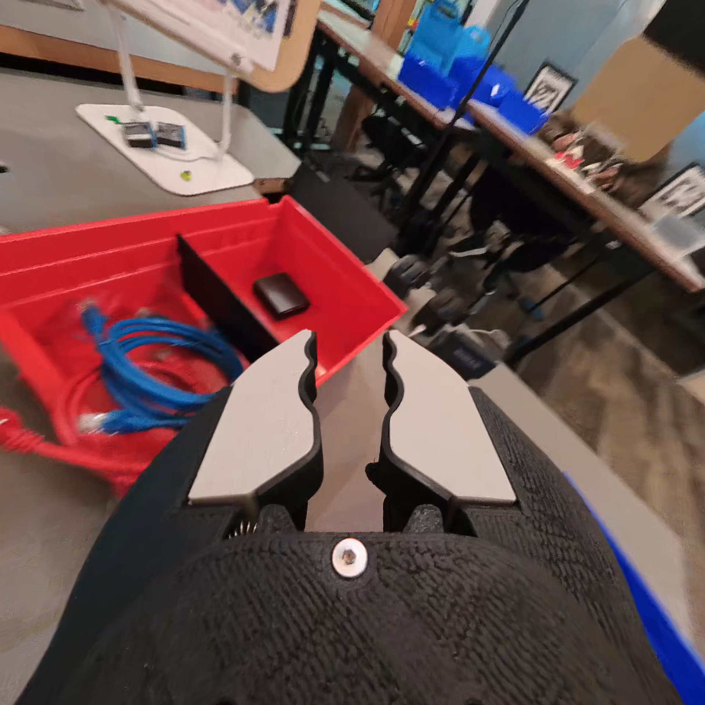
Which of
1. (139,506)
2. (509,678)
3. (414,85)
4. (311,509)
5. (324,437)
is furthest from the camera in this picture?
(414,85)

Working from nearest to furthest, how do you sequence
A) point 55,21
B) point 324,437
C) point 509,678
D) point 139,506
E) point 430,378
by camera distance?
point 509,678, point 139,506, point 430,378, point 324,437, point 55,21

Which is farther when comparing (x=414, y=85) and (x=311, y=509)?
(x=414, y=85)

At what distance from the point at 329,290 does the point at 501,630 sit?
37.5 centimetres

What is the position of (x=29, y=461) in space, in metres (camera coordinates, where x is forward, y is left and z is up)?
(0.219, 0.239, -0.081)

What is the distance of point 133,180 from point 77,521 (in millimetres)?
436

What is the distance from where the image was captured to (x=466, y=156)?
333.8 centimetres

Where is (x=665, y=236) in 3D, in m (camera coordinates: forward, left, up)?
(1.331, -1.410, 0.523)

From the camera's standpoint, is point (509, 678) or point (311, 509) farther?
point (311, 509)

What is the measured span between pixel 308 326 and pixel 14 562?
314 millimetres

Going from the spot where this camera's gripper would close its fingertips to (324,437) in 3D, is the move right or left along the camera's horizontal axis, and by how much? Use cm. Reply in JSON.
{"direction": "left", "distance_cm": 3.0}

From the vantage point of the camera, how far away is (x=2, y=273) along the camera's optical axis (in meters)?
0.208

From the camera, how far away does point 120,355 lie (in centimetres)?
22.2

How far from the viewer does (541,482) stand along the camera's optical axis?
6.6 cm

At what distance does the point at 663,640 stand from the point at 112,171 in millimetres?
799

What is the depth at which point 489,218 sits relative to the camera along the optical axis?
1.735 m

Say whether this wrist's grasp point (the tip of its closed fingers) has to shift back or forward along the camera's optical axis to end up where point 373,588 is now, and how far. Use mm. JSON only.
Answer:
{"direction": "back", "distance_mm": 98}

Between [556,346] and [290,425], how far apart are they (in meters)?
2.748

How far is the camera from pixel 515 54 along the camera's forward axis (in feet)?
8.987

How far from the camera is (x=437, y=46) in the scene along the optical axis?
156.2cm

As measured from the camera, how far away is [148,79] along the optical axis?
1.901 feet

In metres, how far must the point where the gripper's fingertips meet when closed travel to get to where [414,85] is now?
1.901

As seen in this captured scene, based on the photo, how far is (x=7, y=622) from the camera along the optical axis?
17.7cm

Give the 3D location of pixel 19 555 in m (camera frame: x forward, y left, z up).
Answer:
(0.193, 0.217, -0.133)

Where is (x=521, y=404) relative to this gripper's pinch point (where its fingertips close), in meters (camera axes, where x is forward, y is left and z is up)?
(0.364, -0.291, -0.097)

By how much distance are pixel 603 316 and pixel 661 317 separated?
1.577ft
